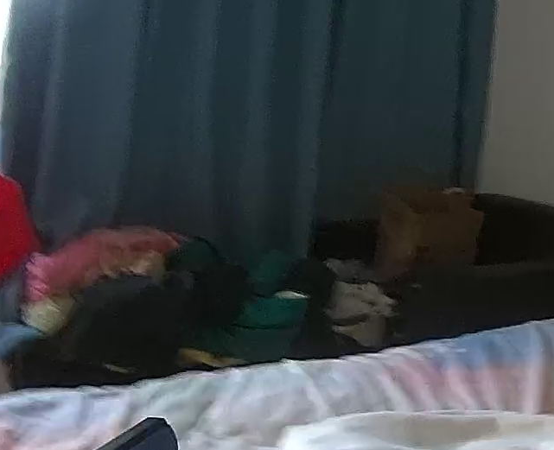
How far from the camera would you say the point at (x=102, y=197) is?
Around 1745 millimetres.

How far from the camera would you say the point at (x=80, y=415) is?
Around 774 millimetres.

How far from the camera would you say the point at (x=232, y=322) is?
Around 1452 millimetres.

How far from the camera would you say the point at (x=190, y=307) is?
Around 1374 millimetres.

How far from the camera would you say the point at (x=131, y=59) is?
Around 1718 millimetres.

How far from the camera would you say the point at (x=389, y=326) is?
Around 1542 millimetres.

